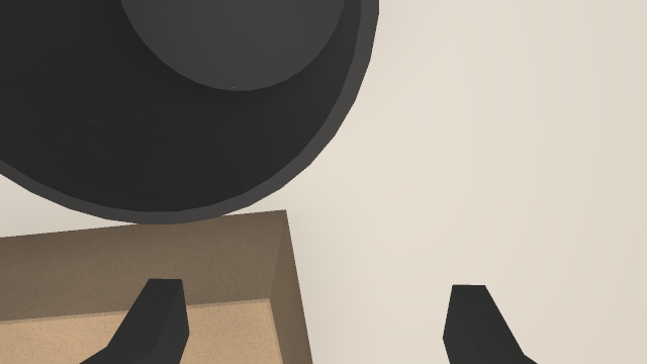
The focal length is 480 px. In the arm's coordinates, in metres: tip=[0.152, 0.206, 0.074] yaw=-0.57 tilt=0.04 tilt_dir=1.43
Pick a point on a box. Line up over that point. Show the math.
Box: at (111, 266)
Going straight down, the gripper lands at: (322, 199)
Error right in the picture: about -0.082 m
Error up in the picture: about -0.015 m
Picture right, in the arm's axes = (cos(yaw), sin(yaw)) = (cos(-0.57), sin(-0.57)) = (0.842, -0.540)
Picture up, in the arm's axes = (-sin(yaw), cos(yaw)) = (0.540, 0.842)
Move = error right * picture right + error up * picture up = -0.082 * (0.842, -0.540) + (-0.015) * (0.540, 0.842) = (-0.077, 0.032) m
Goal = tip + move = (0.152, 0.206) + (-0.077, 0.032) = (0.075, 0.238) m
Distance to move = sqrt((-0.077)^2 + 0.032^2) = 0.083 m
Lined up before moving (within 0.02 m)? 0.083 >= 0.02, so no
